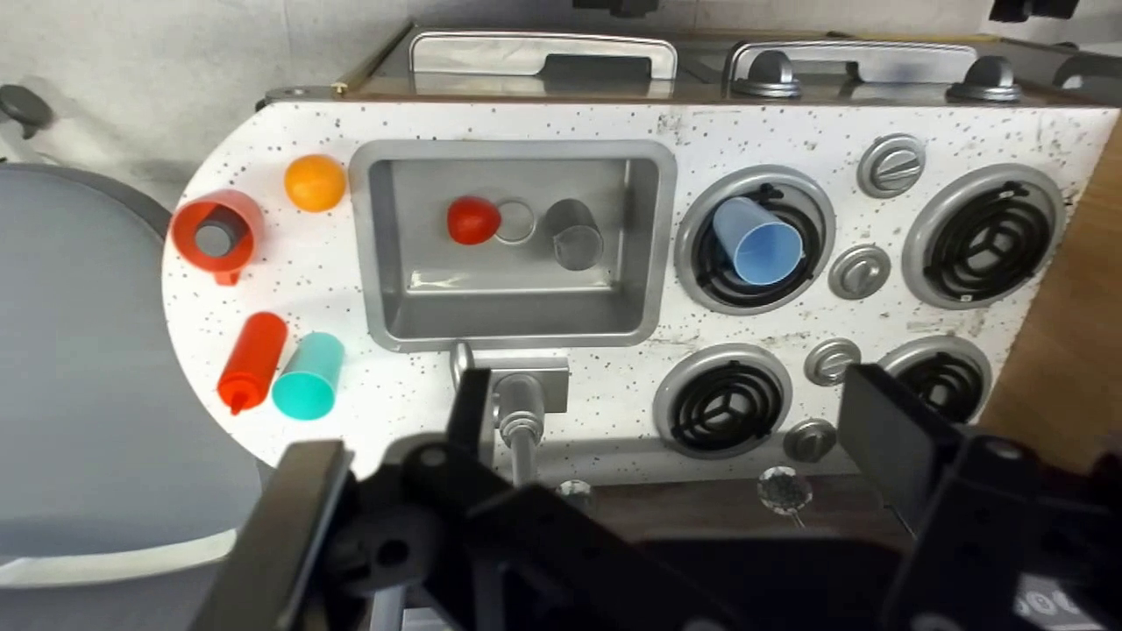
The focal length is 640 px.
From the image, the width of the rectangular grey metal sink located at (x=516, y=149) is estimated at 9.8 inches.
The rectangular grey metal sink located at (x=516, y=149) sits 19.0 inches from the camera.
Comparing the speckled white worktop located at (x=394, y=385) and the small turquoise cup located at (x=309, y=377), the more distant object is the speckled white worktop.
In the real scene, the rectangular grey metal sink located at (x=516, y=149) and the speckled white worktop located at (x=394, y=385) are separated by 9.3 inches, point to point.
